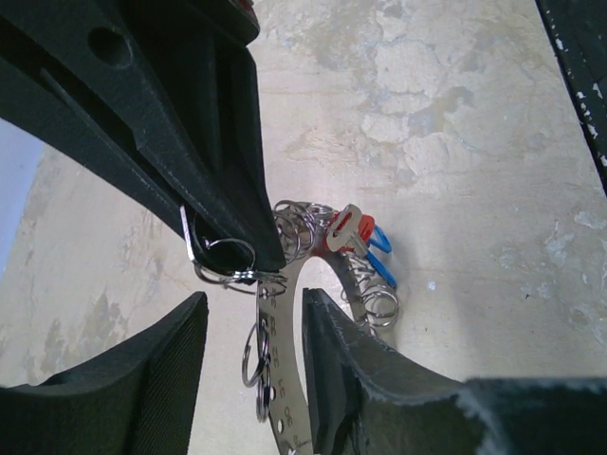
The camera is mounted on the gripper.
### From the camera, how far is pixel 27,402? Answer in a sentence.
The camera is 41 mm from pixel 27,402.

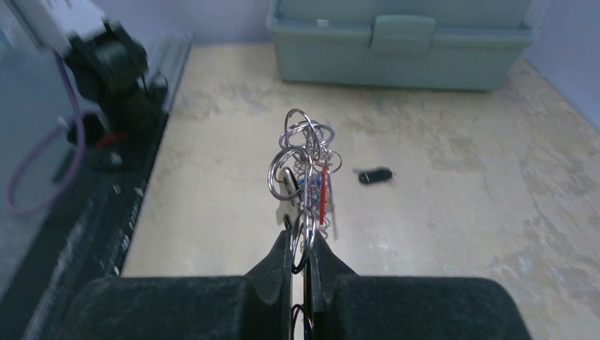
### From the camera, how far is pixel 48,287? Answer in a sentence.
The camera is 325 mm from pixel 48,287.

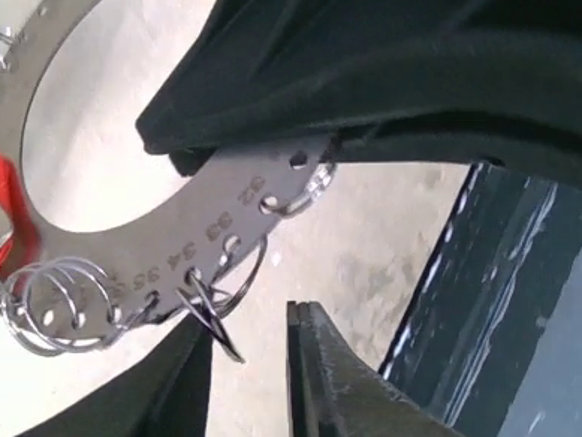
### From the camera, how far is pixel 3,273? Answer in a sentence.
The camera is 171 mm from pixel 3,273.

